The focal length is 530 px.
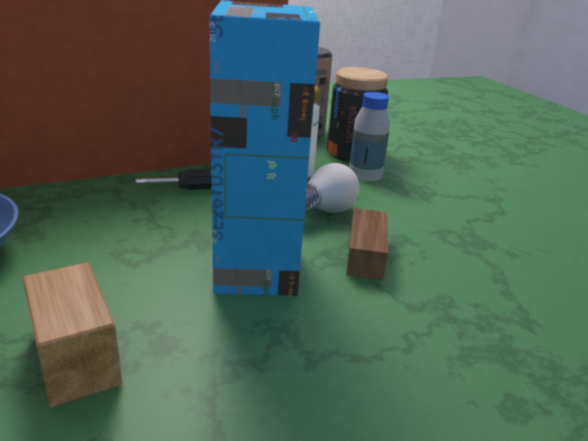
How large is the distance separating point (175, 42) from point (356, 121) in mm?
226

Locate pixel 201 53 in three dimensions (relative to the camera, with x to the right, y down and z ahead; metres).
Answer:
(-0.105, -0.190, 0.602)

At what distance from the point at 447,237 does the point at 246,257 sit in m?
0.23

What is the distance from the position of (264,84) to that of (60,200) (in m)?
0.32

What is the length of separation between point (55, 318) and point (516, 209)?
1.642ft

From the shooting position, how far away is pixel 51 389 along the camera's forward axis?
0.32 meters

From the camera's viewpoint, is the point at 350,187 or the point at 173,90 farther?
the point at 173,90

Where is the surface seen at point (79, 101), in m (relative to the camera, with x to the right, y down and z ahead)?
(-0.231, -0.128, 0.569)

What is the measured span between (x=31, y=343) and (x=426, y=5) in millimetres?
1247

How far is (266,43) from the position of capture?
0.34m

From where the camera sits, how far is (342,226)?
55.0 centimetres

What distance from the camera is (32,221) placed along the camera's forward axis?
0.52m

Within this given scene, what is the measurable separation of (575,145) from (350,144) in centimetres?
39.6

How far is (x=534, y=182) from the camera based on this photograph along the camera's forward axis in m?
0.69

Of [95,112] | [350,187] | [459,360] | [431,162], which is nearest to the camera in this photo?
[459,360]

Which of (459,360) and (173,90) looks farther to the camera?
(173,90)

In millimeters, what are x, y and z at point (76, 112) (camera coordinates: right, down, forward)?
(-236, -117, 573)

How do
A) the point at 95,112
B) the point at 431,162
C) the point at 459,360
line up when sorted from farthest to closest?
the point at 431,162
the point at 95,112
the point at 459,360

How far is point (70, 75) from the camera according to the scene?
0.55 meters

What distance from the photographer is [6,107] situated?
542 mm

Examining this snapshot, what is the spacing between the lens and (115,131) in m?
0.60

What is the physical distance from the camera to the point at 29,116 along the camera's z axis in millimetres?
554
